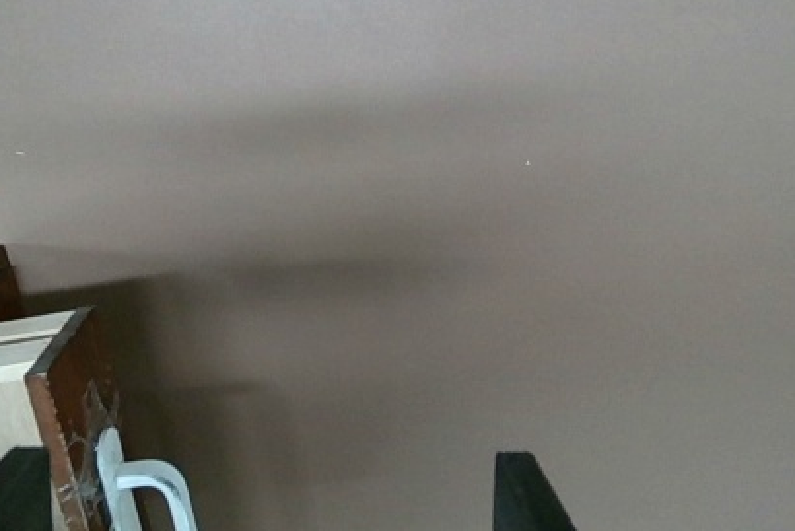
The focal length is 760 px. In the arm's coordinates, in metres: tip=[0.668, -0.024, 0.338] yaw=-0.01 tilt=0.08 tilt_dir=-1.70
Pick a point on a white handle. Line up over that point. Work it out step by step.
White handle: pixel (125, 475)
Where the gripper would land: (306, 137)
Gap right in the image: about -0.088 m
Gap up in the image: about -0.139 m
Image right, in the arm's axes = (cos(yaw), sin(yaw)) = (cos(-0.01), sin(-0.01)) = (1.000, -0.010)
Image up, in the arm's axes = (-sin(yaw), cos(yaw)) = (0.010, 1.000)
Move = gap right * image right + gap up * image up = -0.088 * (1.000, -0.010) + (-0.139) * (0.010, 1.000) = (-0.089, -0.138) m
Goal = tip + move = (0.668, -0.024) + (-0.089, -0.138) = (0.579, -0.162) m
Distance to move = sqrt((-0.089)^2 + (-0.138)^2) = 0.164 m
Already lined up (within 0.02 m)? 0.164 >= 0.02, so no
